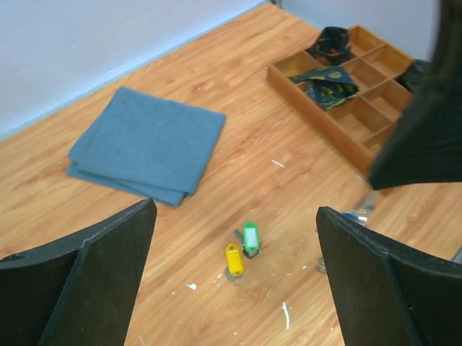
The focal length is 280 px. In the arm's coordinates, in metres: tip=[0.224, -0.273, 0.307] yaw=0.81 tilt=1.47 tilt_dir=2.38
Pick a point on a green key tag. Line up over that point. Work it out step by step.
Green key tag: pixel (250, 230)
Going straight down, the gripper lands at: (241, 306)
Offset right in the picture ≈ 0.014 m
Offset up in the picture ≈ 0.110 m
Picture right, in the arm's axes = (cos(yaw), sin(yaw)) = (cos(0.81), sin(0.81)) = (0.689, 0.724)
Picture up, in the arm's axes = (-sin(yaw), cos(yaw)) = (-0.724, 0.689)
Move = offset right × picture right + offset up × picture up = 0.014 × (0.689, 0.724) + 0.110 × (-0.724, 0.689) = (-0.070, 0.086) m
Target = tip + move = (0.224, -0.273) + (-0.070, 0.086) = (0.154, -0.187) m
Length of the move = √((-0.070)² + 0.086²) = 0.111 m
Lined up already (within 0.02 m)? 0.111 ≥ 0.02, so no
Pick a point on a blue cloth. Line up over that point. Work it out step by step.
Blue cloth: pixel (148, 147)
Going straight down, the gripper lands at: (241, 306)
Offset right in the picture ≈ -0.174 m
Offset up in the picture ≈ 0.265 m
Picture right, in the arm's axes = (cos(yaw), sin(yaw)) = (cos(0.81), sin(0.81)) = (0.689, 0.724)
Picture up, in the arm's axes = (-sin(yaw), cos(yaw)) = (-0.724, 0.689)
Move = offset right × picture right + offset up × picture up = -0.174 × (0.689, 0.724) + 0.265 × (-0.724, 0.689) = (-0.312, 0.057) m
Target = tip + move = (0.224, -0.273) + (-0.312, 0.057) = (-0.088, -0.216) m
Length of the move = √((-0.312)² + 0.057²) = 0.317 m
Lined up already (within 0.02 m)? 0.317 ≥ 0.02, so no
